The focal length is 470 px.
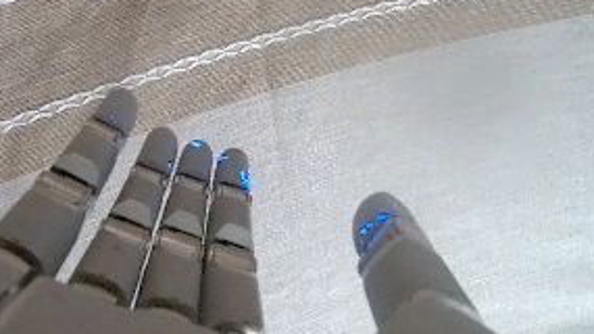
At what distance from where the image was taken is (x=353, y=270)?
64.5 centimetres

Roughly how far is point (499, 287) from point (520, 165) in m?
0.171

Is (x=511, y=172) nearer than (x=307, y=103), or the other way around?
(x=307, y=103)

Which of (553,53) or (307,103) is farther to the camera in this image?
(553,53)

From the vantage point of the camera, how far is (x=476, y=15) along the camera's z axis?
0.617 m

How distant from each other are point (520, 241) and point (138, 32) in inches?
23.34

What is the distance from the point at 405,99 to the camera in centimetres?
60.6

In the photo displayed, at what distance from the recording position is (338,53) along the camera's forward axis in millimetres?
557

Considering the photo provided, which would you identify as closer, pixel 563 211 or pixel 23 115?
pixel 23 115

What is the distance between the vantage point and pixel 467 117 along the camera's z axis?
648 mm

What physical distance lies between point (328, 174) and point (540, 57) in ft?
1.003

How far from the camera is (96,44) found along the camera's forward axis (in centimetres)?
45.3

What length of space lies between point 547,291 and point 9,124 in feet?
2.573

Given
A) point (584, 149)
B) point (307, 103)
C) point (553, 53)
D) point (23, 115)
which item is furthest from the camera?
point (584, 149)

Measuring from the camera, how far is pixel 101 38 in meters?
0.453

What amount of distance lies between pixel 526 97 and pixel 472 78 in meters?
0.089

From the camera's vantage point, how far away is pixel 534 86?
67.7 cm

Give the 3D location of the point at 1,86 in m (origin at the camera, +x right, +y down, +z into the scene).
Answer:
(-0.298, -0.076, 0.427)

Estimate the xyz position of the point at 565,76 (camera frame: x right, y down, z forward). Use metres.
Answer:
(0.337, -0.106, 0.693)

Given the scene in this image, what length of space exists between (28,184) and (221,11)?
268mm

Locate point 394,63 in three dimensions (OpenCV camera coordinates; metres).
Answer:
(0.107, -0.110, 0.589)

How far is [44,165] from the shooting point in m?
0.458

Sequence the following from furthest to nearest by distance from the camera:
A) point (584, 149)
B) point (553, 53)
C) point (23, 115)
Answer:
point (584, 149)
point (553, 53)
point (23, 115)
